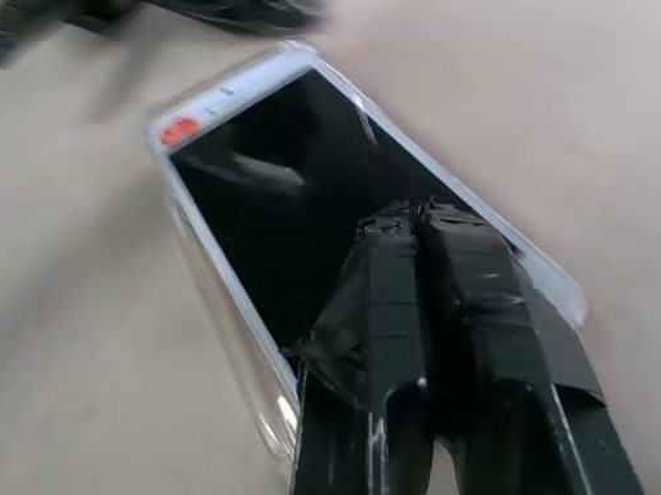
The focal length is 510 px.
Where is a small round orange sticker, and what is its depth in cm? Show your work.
Location: (177, 130)
Endpoints: (161, 139), (195, 121)
Apparent size = √((195 − 161)² + (139 − 121)²) = 38 px
Physical size ≈ 1.2 cm
Depth = focal length × physical size / apparent size = 510 × 1.2 / 38 = 16.1 cm
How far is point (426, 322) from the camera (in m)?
0.063
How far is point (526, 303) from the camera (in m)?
0.064
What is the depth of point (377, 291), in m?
0.065
